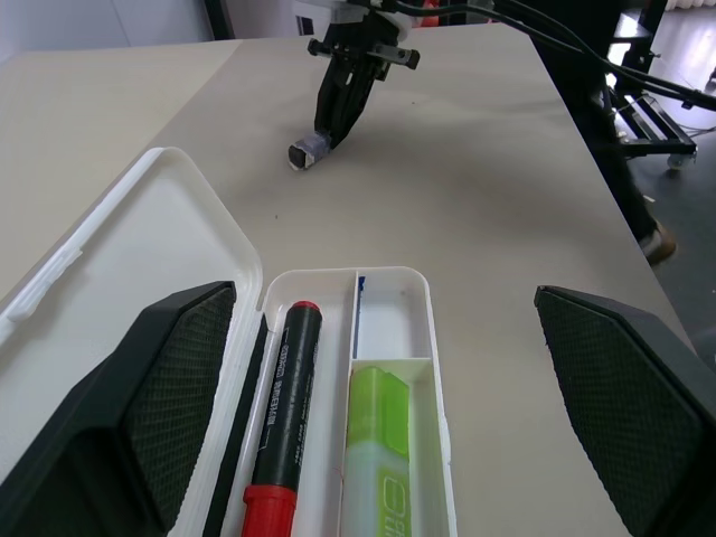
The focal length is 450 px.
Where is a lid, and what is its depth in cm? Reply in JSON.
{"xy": [378, 403], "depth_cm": 18.2}
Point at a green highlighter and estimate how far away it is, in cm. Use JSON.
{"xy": [376, 481], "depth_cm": 16.1}
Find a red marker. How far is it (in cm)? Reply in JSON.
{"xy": [272, 492], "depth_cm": 16.7}
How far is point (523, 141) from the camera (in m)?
0.368
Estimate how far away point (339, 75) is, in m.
0.358
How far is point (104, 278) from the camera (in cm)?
15.6
